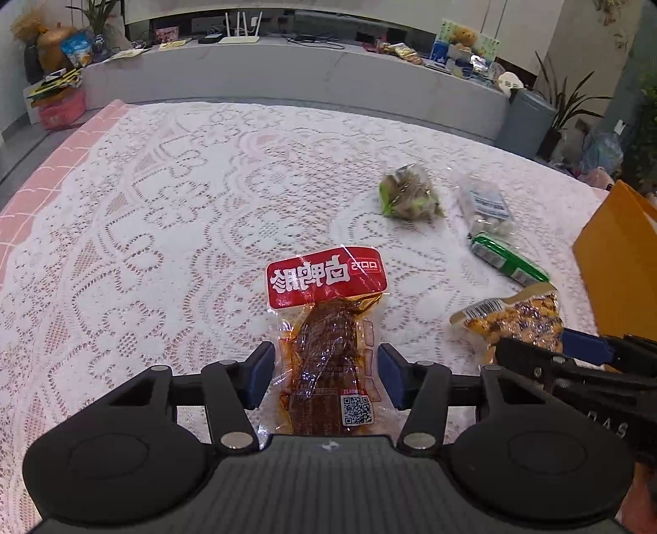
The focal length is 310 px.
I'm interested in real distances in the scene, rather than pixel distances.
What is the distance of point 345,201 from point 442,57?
1.66 metres

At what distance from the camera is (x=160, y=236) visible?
234 mm

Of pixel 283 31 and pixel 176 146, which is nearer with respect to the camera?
pixel 176 146

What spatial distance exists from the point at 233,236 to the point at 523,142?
1.66 m

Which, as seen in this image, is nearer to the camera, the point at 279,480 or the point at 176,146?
the point at 279,480

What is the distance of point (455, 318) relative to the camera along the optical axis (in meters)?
0.20

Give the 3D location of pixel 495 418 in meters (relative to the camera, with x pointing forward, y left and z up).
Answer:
(0.060, -0.040, -0.036)

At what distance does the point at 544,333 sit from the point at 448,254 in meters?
0.12

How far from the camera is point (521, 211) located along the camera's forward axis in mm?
337

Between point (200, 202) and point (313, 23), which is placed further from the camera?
point (313, 23)

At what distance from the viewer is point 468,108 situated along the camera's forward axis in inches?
54.66

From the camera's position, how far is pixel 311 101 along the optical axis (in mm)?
1435

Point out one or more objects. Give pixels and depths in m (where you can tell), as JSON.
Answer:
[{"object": "red label", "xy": [328, 277], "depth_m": 0.167}, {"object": "lace tablecloth", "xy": [182, 231]}]

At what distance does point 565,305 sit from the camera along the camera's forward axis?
0.25 meters

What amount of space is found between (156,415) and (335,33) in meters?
1.89

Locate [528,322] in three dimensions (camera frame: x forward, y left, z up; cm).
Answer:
(17.5, -13.5, -3.7)

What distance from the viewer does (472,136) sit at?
1.49 meters

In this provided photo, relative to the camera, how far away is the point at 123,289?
19.7 centimetres
